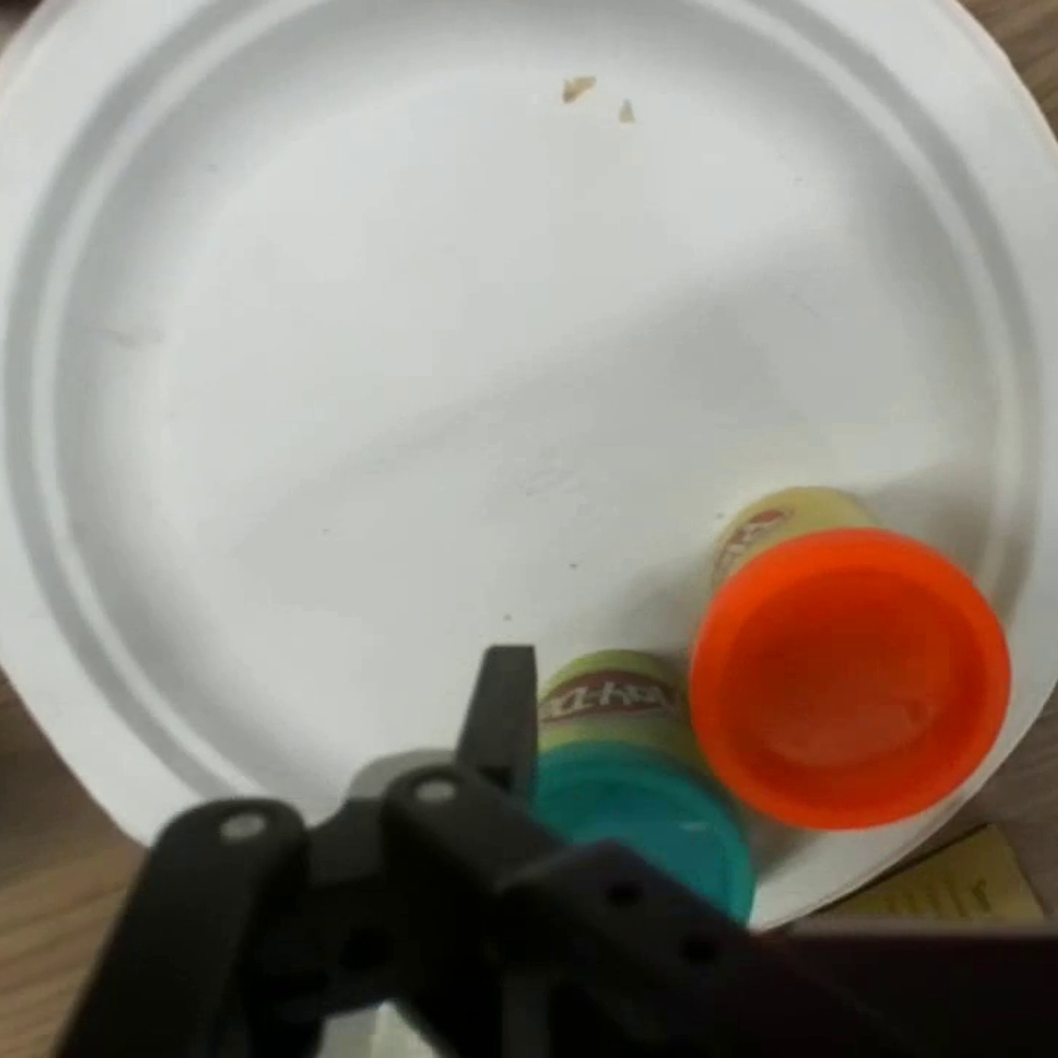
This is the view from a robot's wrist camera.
Judging by the image, how wide do you think the orange-lidded tub is?
Answer:
My estimate is 2.0 inches.
Of the plate and the orange-lidded tub, which one is farther from the camera?
Answer:
The plate lies farther out.
